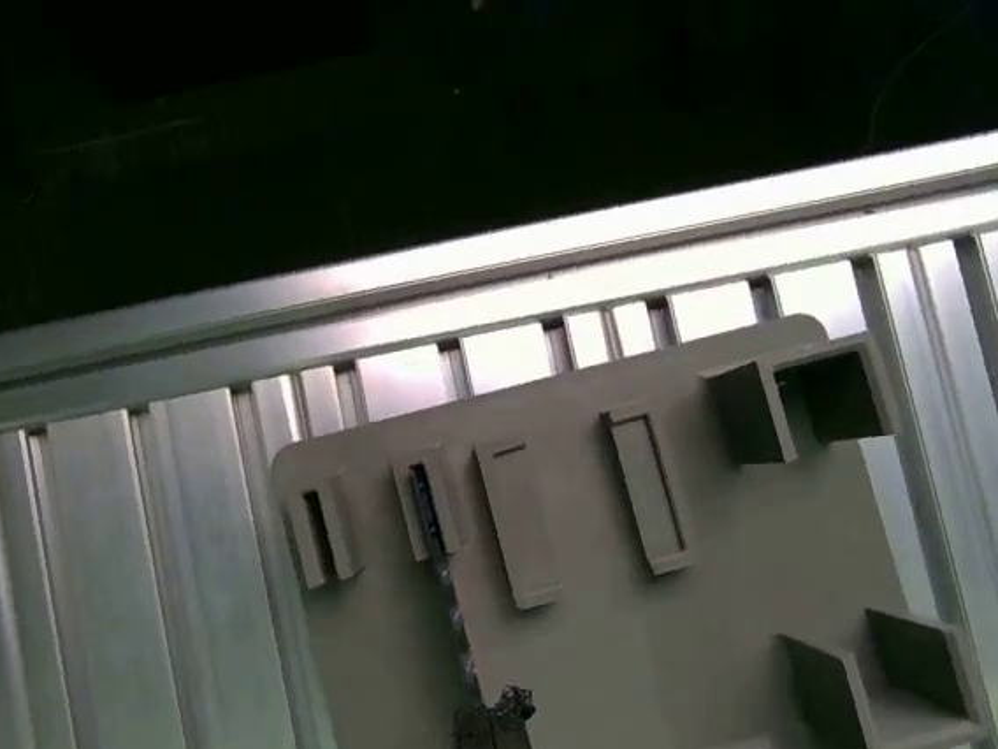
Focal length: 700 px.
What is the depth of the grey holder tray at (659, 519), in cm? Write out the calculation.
True size ≈ 20.5 cm
Opposite edges: (334, 716), (894, 574)
Apparent size = √((894 - 334)² + (716 - 574)²) = 578 px
Depth = focal length · true size / apparent size = 700 · 20.5 / 578 = 24.8 cm
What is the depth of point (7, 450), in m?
0.256
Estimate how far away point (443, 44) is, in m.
1.055
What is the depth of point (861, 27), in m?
1.051
